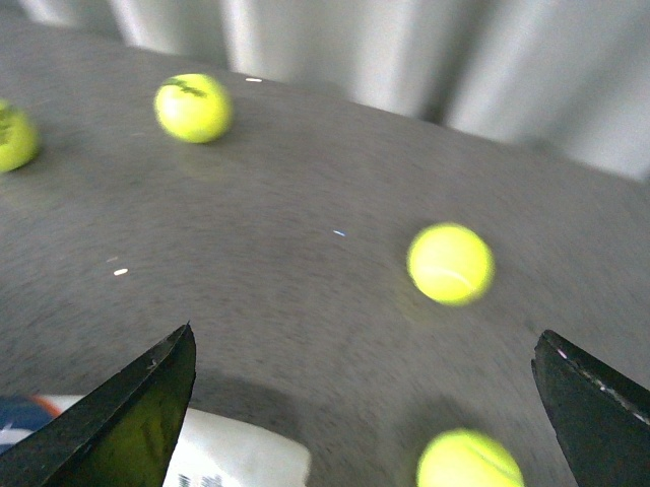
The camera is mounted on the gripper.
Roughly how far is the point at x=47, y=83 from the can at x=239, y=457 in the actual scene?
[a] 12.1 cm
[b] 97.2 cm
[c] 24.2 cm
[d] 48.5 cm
d
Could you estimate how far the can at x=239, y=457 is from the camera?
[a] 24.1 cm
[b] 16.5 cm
a
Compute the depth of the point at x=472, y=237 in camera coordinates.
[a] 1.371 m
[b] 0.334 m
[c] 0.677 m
b
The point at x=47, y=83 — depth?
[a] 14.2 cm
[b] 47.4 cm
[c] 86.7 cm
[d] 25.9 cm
b
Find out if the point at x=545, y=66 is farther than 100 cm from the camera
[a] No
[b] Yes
a
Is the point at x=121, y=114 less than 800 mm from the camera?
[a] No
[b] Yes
b
